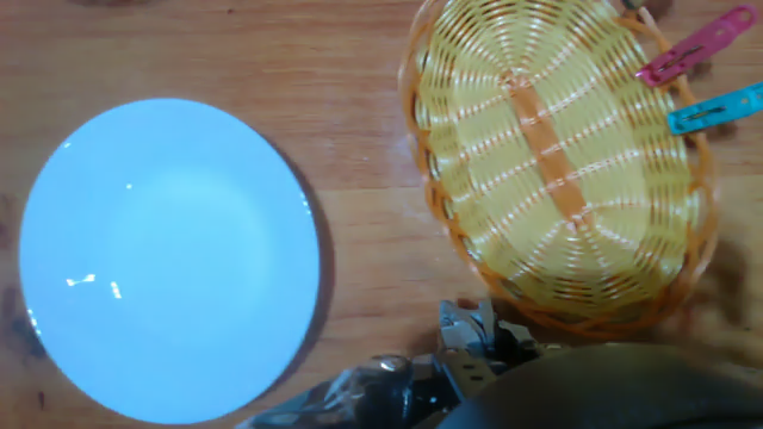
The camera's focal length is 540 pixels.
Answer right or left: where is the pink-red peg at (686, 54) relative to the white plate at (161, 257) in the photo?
right
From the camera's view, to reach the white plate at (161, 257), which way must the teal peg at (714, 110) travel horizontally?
left
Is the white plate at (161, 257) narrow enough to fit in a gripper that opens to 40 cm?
yes
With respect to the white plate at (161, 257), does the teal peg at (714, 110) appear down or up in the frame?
up
